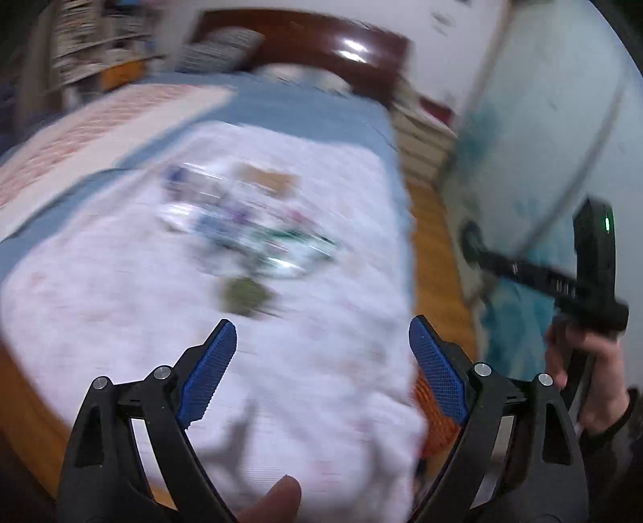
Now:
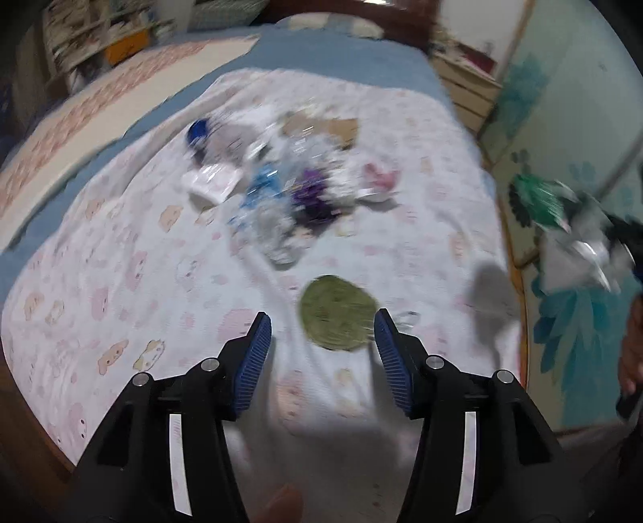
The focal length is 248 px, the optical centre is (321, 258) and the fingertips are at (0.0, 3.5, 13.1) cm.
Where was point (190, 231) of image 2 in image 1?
[163, 248]
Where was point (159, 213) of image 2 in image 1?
[142, 232]
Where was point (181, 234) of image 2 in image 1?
[157, 249]
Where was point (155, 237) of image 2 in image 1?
[138, 249]
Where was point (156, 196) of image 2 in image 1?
[141, 219]
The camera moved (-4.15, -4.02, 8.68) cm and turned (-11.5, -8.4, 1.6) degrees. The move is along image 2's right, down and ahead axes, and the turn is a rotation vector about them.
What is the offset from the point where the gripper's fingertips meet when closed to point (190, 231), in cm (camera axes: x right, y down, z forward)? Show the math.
In image 1: (163, 248)
Lens distortion: too large to triangulate
Depth ≈ 20.5 cm
Right of the camera ≈ -12.1 cm
Down from the camera ≈ -2.5 cm
From the fingertips = (right, down, depth) - fingertips = (-12.1, -2.5, 20.5) - (0.0, 3.5, 13.1) = (-12.1, -6.0, 7.4) cm
Between the fingers? no
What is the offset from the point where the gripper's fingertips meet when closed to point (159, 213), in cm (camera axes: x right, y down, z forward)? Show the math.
In image 1: (142, 232)
Lens distortion: too large to triangulate
Depth ≈ 21.6 cm
Right of the camera ≈ -16.9 cm
Down from the camera ≈ -4.7 cm
From the fingertips = (right, down, depth) - fingertips = (-16.9, -4.7, 21.6) - (0.0, 3.5, 13.1) = (-16.9, -8.2, 8.5) cm
Between the fingers? no
